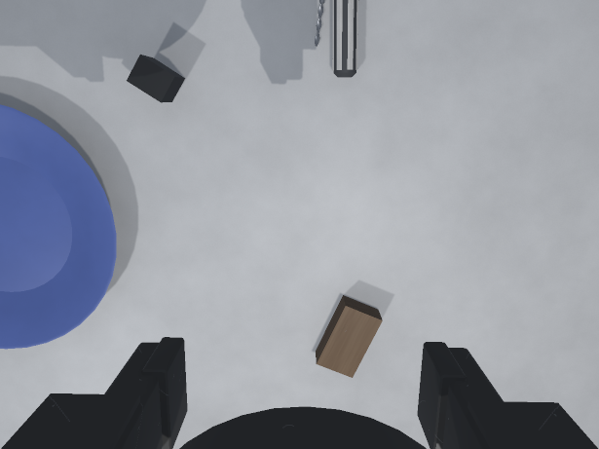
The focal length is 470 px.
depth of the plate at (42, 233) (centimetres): 40.0
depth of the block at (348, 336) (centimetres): 40.7
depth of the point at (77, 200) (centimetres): 38.7
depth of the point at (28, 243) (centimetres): 40.2
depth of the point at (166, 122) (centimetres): 38.0
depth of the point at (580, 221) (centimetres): 40.4
